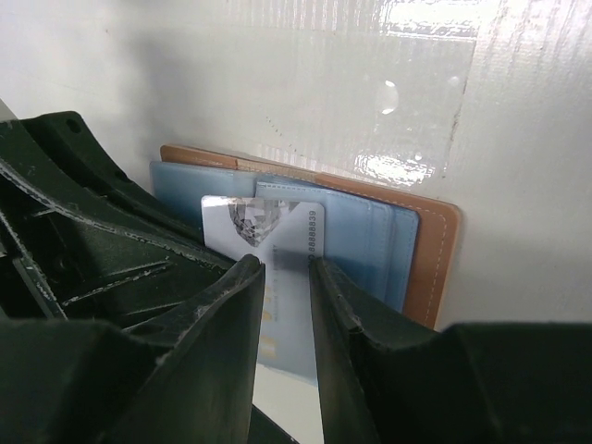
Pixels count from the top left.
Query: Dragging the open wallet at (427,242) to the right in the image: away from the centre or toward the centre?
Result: away from the centre
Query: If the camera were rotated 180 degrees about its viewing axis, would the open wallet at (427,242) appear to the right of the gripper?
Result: no
